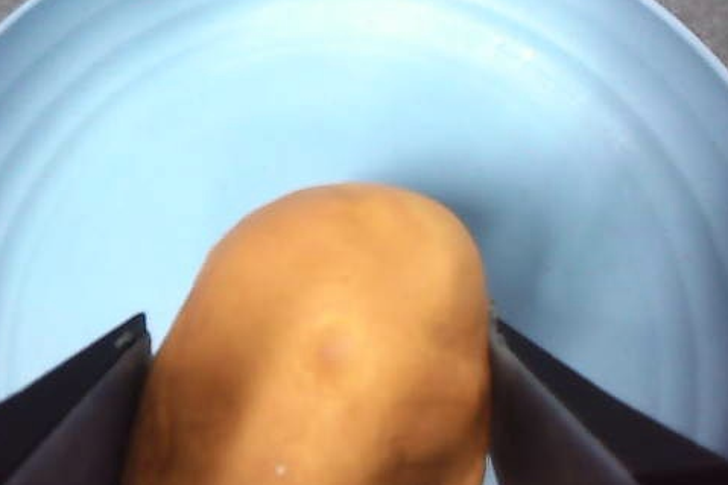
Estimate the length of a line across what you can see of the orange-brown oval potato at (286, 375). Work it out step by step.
Real size ≈ 5.4 cm
Opposite edges: (149, 375), (488, 375)
Apparent size = 488 − 149 = 339 px
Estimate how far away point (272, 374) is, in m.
0.095
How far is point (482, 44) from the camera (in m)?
0.161
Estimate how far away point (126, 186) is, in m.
0.166
